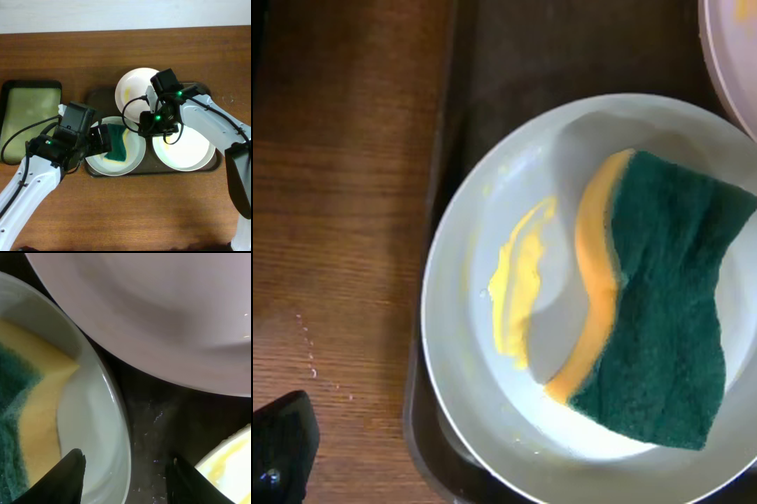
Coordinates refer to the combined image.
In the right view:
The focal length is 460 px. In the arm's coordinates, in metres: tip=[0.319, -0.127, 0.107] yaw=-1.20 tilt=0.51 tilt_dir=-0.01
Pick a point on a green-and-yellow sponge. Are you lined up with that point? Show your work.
Green-and-yellow sponge: pixel (664, 293)
Where the gripper would land: (491, 332)
Gap right in the picture ≈ 0.066 m
Gap up in the picture ≈ 0.019 m
Picture right, in the arm's axes = (cos(yaw), sin(yaw)) = (cos(-1.20), sin(-1.20)) = (0.362, -0.932)
Picture up, in the arm's axes = (-sin(yaw), cos(yaw)) = (0.932, 0.362)
Move = gap right * picture right + gap up * picture up = 0.066 * (0.362, -0.932) + 0.019 * (0.932, 0.362) = (0.042, -0.055) m
Target = tip + move = (0.319, -0.127) + (0.042, -0.055) = (0.361, -0.182) m
Length of the move = sqrt(0.042^2 + (-0.055)^2) = 0.069 m
Lined up (within 0.02 m)? 0.069 >= 0.02, so no
